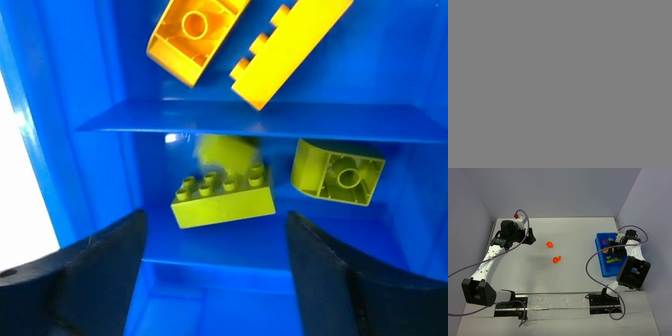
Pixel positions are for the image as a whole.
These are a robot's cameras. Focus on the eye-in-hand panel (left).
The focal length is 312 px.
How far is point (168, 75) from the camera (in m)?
0.190
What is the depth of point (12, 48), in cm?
11.4
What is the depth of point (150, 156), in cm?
21.9
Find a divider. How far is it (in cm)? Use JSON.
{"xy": [267, 118], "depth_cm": 16.1}
